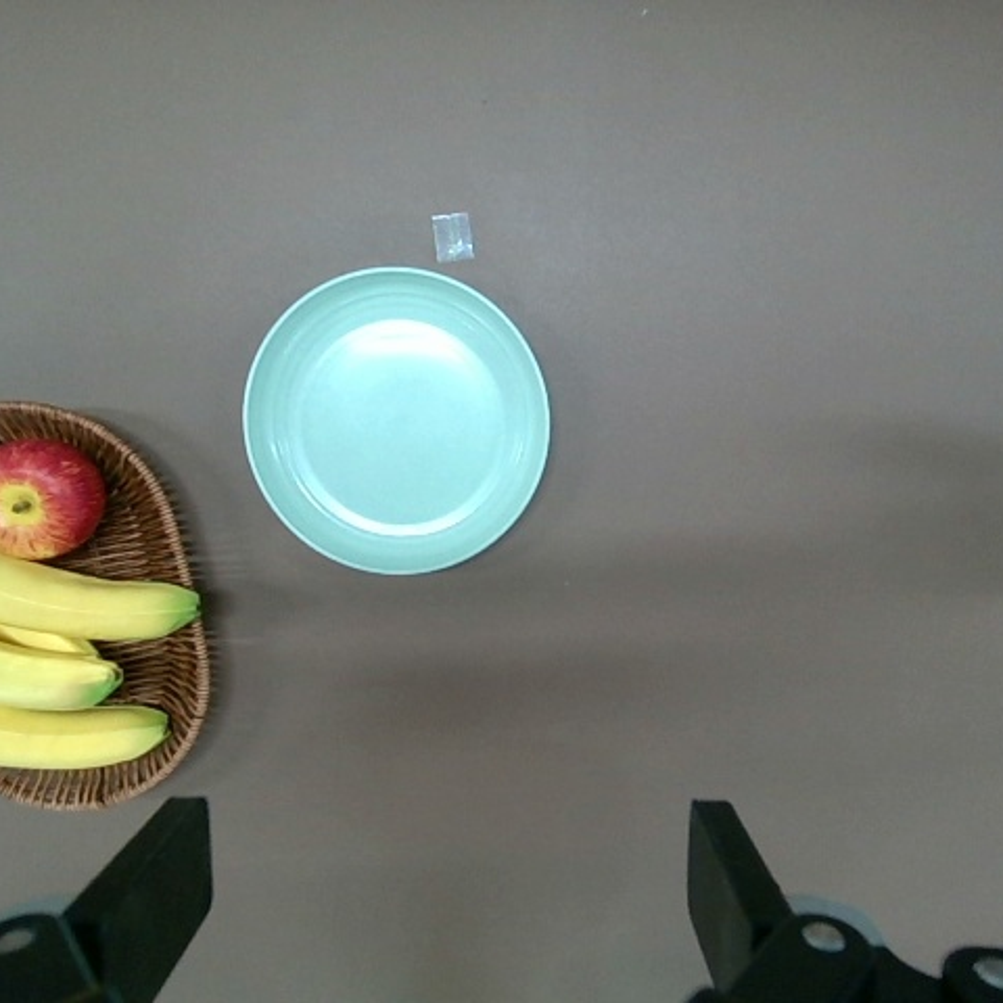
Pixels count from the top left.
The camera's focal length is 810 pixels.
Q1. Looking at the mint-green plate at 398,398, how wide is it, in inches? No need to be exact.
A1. about 8 in

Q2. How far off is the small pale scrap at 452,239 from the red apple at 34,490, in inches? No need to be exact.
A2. about 12 in

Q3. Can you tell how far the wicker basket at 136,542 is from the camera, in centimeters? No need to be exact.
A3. about 54 cm

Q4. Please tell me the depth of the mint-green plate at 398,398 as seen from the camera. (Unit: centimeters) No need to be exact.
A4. about 54 cm

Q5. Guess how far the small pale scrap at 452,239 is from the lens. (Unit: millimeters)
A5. about 528 mm

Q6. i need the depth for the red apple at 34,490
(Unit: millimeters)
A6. about 479 mm

